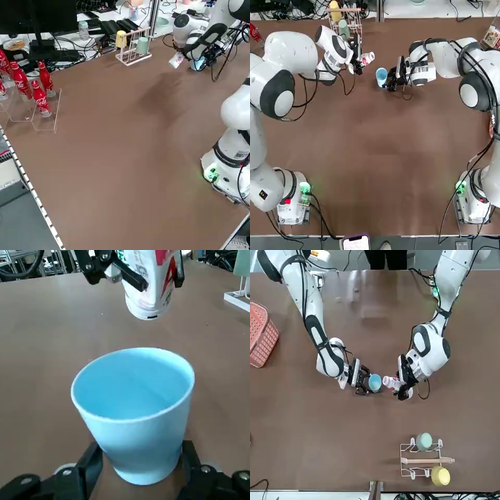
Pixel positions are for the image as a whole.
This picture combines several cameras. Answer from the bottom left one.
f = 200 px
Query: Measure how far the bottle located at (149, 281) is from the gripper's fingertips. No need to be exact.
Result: approx. 14 centimeters
